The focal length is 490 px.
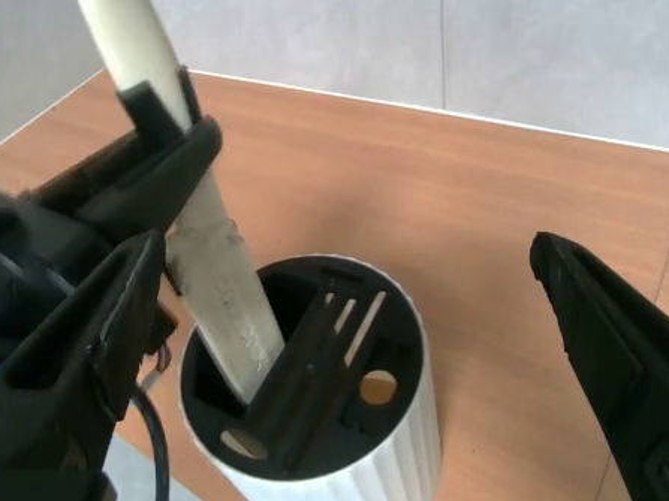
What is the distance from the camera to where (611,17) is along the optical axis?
1.792 feet

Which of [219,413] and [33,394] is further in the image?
[219,413]

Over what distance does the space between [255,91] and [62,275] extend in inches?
32.33

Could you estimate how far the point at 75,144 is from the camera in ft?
3.056

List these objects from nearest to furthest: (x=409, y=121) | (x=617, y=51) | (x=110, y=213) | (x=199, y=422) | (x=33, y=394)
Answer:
(x=33, y=394), (x=110, y=213), (x=199, y=422), (x=617, y=51), (x=409, y=121)

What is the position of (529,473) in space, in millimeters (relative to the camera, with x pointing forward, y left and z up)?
(414, -162, -186)

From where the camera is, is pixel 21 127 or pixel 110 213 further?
pixel 21 127

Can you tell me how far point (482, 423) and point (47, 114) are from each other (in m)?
1.039

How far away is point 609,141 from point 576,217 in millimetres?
135

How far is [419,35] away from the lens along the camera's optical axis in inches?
26.88

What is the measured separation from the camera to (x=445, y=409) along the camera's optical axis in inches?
18.17

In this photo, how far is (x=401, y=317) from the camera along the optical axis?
0.296 m

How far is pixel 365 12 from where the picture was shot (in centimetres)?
70.2

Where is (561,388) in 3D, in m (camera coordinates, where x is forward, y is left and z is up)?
(0.457, -0.208, -0.126)

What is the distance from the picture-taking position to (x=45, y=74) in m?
0.988

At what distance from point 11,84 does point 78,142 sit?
0.608 ft

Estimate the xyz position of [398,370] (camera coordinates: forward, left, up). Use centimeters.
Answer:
(27.5, -3.6, -6.6)

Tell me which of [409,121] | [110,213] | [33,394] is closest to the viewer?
[33,394]

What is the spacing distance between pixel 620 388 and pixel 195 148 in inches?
6.94

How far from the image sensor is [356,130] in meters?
0.793

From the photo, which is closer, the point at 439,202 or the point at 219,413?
the point at 219,413

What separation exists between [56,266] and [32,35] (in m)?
1.027

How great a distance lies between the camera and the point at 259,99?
2.964 ft
